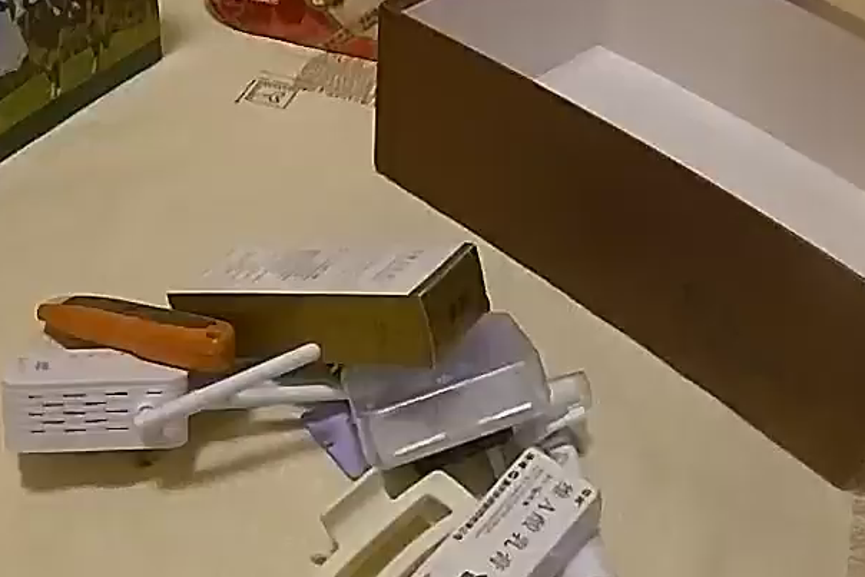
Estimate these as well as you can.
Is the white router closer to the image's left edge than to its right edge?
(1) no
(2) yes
(2)
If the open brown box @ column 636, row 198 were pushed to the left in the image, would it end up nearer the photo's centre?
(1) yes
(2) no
(1)
